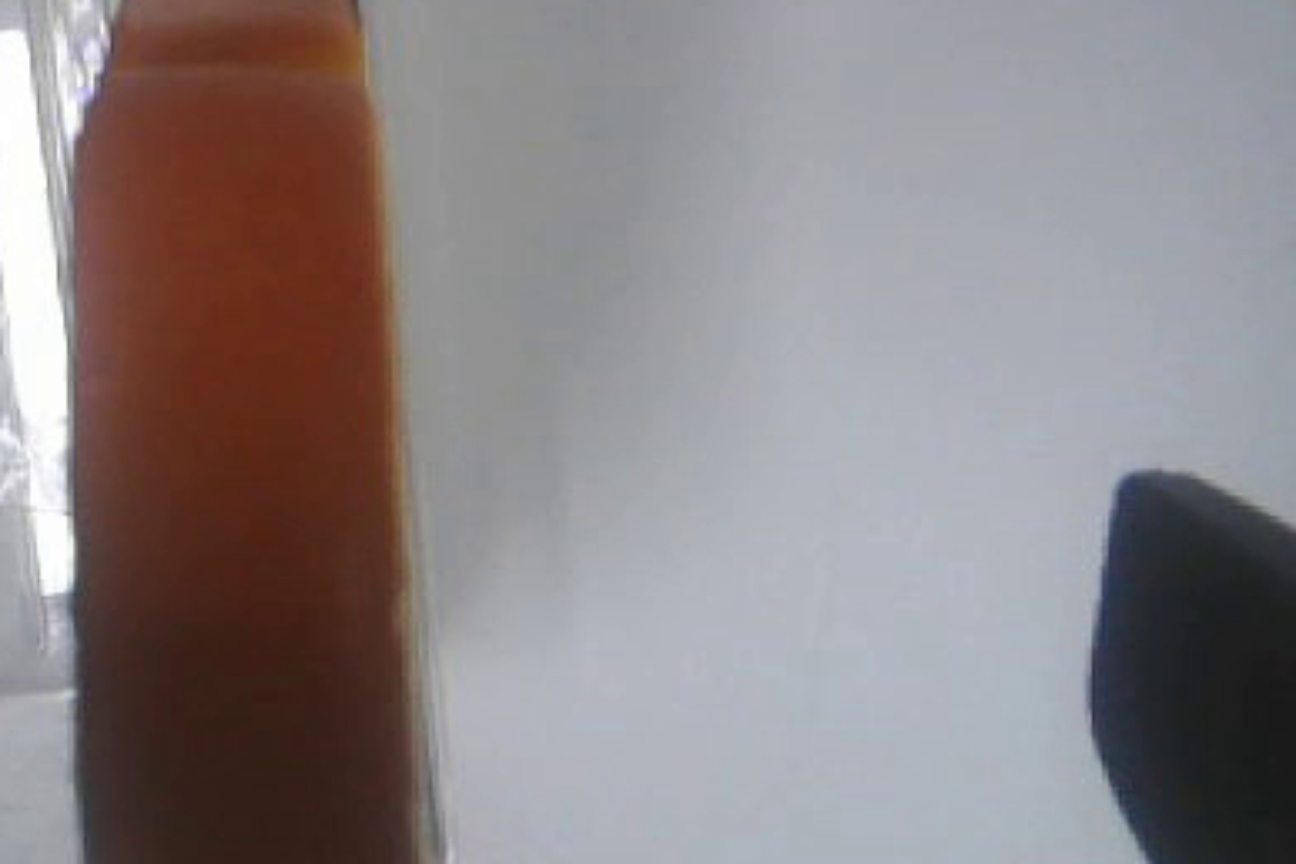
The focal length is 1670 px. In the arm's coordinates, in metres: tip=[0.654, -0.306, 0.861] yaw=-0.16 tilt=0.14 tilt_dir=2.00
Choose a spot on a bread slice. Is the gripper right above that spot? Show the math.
Bread slice: at (229, 554)
Spot straight below the gripper: (415, 624)
Error right in the image ~ -0.010 m
Error up in the image ~ 0.017 m
Image right, in the arm's axes = (cos(yaw), sin(yaw)) = (cos(-0.16), sin(-0.16)) = (0.987, -0.159)
Image up, in the arm's axes = (-sin(yaw), cos(yaw)) = (0.159, 0.987)
Move = error right * image right + error up * image up = -0.010 * (0.987, -0.159) + 0.017 * (0.159, 0.987) = (-0.007, 0.018) m
Goal = tip + move = (0.654, -0.306) + (-0.007, 0.018) = (0.647, -0.288) m
Distance to move = sqrt((-0.007)**2 + 0.018**2) = 0.019 m
Lined up (within 0.02 m)? 0.019 < 0.02, so yes
